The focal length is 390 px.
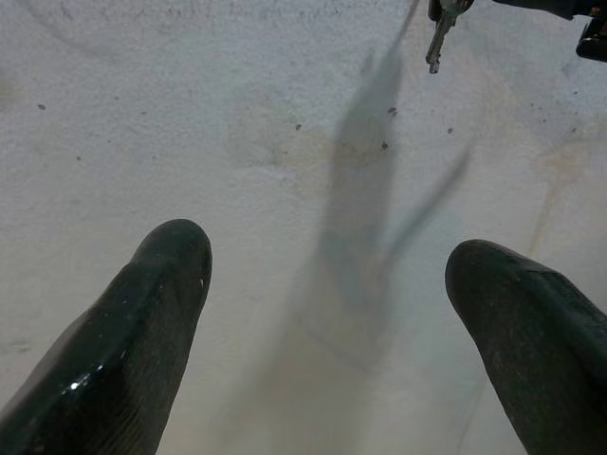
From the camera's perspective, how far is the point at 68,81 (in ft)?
0.69

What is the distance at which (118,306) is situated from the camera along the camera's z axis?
6.4 cm

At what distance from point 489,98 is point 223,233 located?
8.45 inches

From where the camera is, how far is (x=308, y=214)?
29.2 centimetres

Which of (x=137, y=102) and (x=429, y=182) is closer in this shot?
(x=137, y=102)

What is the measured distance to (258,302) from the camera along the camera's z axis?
323 millimetres

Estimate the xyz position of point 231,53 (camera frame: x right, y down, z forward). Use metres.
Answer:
(-0.044, -0.100, 0.224)

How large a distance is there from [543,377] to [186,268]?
0.230ft

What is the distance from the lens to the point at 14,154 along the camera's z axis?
223 mm

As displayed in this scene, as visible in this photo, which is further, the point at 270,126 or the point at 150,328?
the point at 270,126

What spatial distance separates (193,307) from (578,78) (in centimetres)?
32.9

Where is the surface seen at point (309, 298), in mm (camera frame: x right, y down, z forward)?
(2, 62, 334)

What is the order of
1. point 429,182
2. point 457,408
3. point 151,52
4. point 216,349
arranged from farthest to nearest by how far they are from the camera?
point 457,408 → point 216,349 → point 429,182 → point 151,52

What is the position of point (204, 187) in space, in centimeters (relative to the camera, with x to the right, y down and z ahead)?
(-6.9, -2.6, 26.1)

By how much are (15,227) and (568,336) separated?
0.29 meters

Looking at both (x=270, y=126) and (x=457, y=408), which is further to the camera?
(x=457, y=408)

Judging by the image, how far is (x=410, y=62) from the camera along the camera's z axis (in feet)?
0.82

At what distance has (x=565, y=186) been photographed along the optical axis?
34.3 centimetres

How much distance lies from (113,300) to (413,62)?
9.55 inches

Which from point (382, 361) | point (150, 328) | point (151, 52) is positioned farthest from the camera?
point (382, 361)

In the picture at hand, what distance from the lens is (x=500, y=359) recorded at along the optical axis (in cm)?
7.9

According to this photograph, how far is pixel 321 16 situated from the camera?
0.23 m

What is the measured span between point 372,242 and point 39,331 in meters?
0.26
